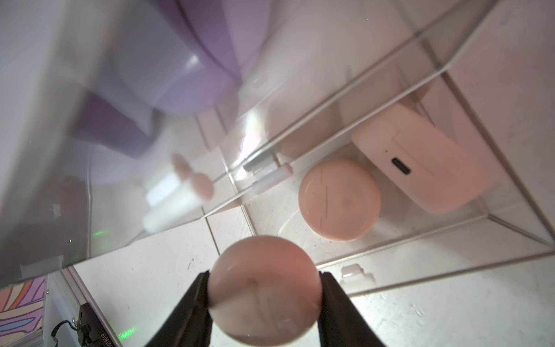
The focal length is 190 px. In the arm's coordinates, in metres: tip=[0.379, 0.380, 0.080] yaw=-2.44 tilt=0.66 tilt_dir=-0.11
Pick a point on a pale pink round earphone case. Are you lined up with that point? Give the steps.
Pale pink round earphone case: pixel (264, 295)
Where the gripper would land if lowered straight down: (271, 284)
Offset right in the image ≈ 0.007 m (measured in the arm's xy plane; from this camera angle, the point appears left of the landing spot)
Offset up in the image ≈ 0.006 m (measured in the arm's xy plane; from this camera angle, the point appears below the landing spot)
Image right, in the arm's axes = (cos(yaw), sin(yaw)) = (cos(-2.44), sin(-2.44)) = (-0.764, -0.645)
Image up, in the arm's axes = (-sin(yaw), cos(yaw)) = (0.645, -0.764)
Move = offset right × image right + offset up × image up = 0.007 × (-0.764, -0.645) + 0.006 × (0.645, -0.764) = (-0.001, -0.009) m
Goal = tip + move = (0.379, 0.380) + (-0.001, -0.009) = (0.378, 0.371) m
Length of the move = √((-0.001)² + (-0.009)²) = 0.009 m
Lined up (within 0.02 m)? 0.009 < 0.02, so yes
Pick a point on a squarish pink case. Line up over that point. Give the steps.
Squarish pink case: pixel (420, 162)
Where the gripper would land if lowered straight down: (271, 284)
Offset right in the image ≈ 0.061 m
Offset up in the image ≈ 0.056 m
Image right, in the arm's axes = (cos(yaw), sin(yaw)) = (cos(-2.44), sin(-2.44)) = (-0.764, -0.645)
Image up, in the arm's axes = (-sin(yaw), cos(yaw)) = (0.645, -0.764)
Move = offset right × image right + offset up × image up = 0.061 × (-0.764, -0.645) + 0.056 × (0.645, -0.764) = (-0.010, -0.082) m
Goal = tip + move = (0.379, 0.380) + (-0.010, -0.082) = (0.369, 0.298) m
Length of the move = √((-0.010)² + (-0.082)²) = 0.083 m
Lined up before the move (within 0.02 m)? 0.083 ≥ 0.02, so no
